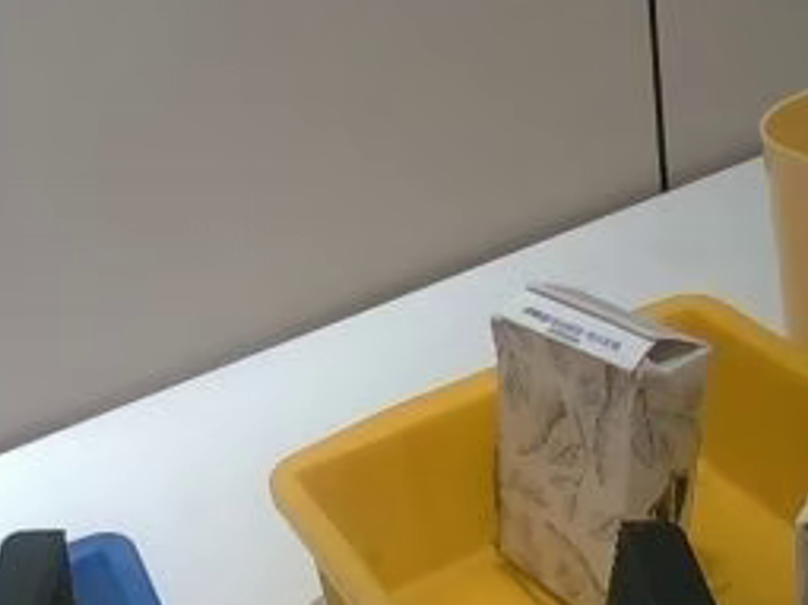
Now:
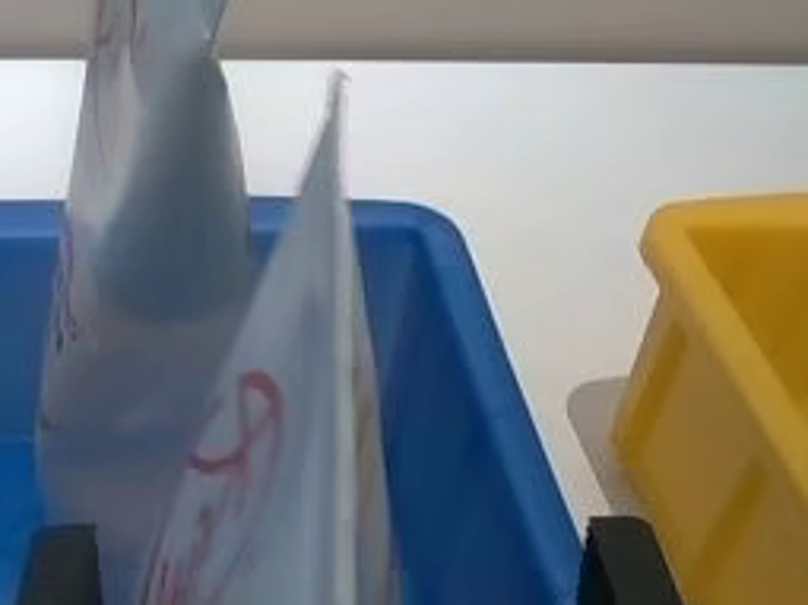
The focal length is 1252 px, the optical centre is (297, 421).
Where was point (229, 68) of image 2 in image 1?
[8, 454]
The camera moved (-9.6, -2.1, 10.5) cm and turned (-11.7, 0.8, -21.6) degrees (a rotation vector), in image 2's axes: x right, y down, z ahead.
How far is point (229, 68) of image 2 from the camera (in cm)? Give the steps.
Match in image 1: (8, 454)
Lens distortion: small
Without the rotation = (8, 454) rotated by (11.7, -0.8, 21.6) degrees = (40, 85)
Disparity in x = 40 − 229 = -189 px
Pixels from centre = 40 − 297 = -257 px
Depth = (focal length × move right − pixels from centre × move ahead) / disparity = (1252 × (-9.6) − (-257) × 10.5) / (-189) = (-12019.2 − (-2698.5)) / (-189) = -9320.7 / (-189) = 49.3 cm
